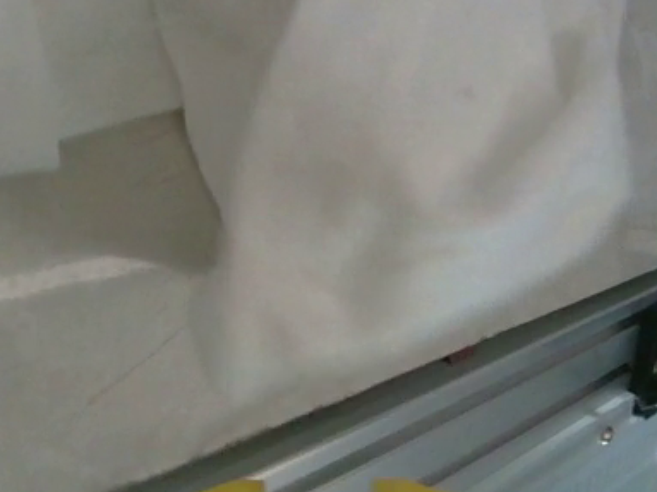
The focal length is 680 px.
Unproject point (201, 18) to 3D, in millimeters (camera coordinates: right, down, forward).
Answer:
(-30, -54, 160)

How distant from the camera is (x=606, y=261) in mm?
324

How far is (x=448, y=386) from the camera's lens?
0.853 feet

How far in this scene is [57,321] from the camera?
156 millimetres

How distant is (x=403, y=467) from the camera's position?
25.7 cm

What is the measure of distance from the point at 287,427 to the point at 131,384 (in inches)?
2.38

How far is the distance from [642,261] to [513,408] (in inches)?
4.45

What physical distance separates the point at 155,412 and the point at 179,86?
3.39 inches

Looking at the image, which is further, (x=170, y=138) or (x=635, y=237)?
(x=635, y=237)

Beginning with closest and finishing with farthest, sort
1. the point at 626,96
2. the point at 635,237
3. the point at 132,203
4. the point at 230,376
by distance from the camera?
1. the point at 132,203
2. the point at 230,376
3. the point at 626,96
4. the point at 635,237

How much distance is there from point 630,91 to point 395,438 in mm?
181

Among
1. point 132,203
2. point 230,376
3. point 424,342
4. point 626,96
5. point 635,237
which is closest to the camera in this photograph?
point 132,203

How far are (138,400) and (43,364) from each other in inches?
1.14

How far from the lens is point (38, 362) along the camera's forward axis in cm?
15.6

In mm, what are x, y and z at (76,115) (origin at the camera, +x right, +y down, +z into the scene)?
(-55, -29, 147)

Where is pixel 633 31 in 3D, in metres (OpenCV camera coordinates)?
(0.128, -0.090, 0.285)

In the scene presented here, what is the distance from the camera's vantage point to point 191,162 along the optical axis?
168 millimetres

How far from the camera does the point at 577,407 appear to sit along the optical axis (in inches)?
13.50

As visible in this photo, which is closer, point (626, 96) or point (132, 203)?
point (132, 203)

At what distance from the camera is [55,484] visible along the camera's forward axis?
167mm

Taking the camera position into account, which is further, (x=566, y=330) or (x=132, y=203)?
(x=566, y=330)

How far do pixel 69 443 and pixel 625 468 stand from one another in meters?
0.358

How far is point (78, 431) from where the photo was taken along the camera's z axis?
167 mm
